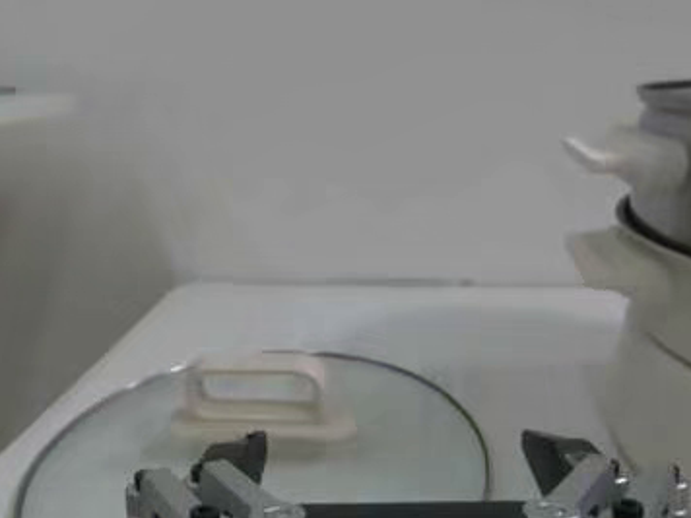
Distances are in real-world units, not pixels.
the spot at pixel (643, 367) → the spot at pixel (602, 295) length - 317 millimeters
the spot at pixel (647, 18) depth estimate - 595 millimeters
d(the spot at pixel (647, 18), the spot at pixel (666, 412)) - 424 millimeters
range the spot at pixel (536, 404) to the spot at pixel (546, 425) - 27 millimeters
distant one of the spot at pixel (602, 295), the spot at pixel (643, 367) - The spot at pixel (602, 295)
